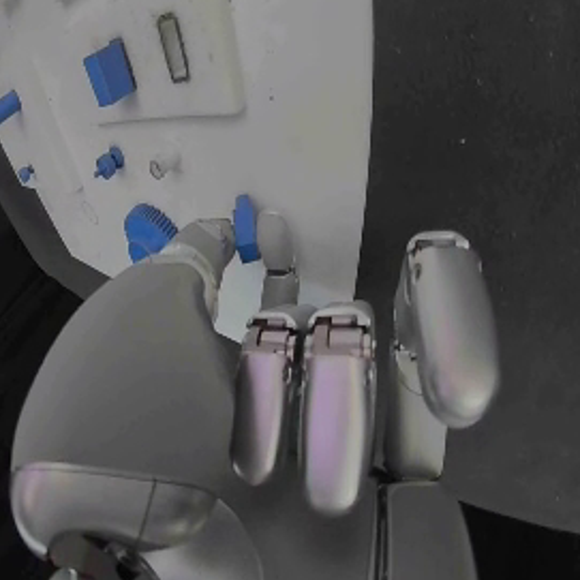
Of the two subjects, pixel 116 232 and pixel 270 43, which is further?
pixel 116 232

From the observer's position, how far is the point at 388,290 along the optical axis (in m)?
0.142

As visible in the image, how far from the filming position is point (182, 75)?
0.100 m

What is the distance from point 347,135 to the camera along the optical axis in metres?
0.102

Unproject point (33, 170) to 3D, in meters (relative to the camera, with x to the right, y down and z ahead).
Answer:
(-0.245, -0.095, 0.193)

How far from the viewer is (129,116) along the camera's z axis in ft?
0.407

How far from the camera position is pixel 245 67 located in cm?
9.8

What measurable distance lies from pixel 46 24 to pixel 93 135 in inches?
2.85

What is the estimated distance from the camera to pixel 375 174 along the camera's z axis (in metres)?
0.109

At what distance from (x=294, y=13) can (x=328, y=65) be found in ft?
0.060

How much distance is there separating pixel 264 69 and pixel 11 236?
140.5 cm

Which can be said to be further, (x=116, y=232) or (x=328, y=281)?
(x=116, y=232)

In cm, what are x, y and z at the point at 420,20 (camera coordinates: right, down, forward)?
(4.5, -6.6, 7.2)

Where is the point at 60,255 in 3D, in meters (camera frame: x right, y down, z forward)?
(-0.372, -0.044, 0.368)

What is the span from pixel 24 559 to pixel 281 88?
2.778 ft

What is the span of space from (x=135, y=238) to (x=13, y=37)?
0.173m

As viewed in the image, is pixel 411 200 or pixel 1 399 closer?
pixel 411 200

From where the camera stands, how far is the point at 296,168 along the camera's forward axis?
12.0 cm

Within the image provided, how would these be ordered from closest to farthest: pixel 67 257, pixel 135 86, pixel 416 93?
pixel 416 93 → pixel 135 86 → pixel 67 257

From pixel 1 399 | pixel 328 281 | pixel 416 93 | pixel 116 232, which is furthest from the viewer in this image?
pixel 1 399

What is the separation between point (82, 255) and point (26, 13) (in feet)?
0.844

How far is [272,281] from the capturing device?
5.31 inches

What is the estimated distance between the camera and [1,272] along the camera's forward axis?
0.833m
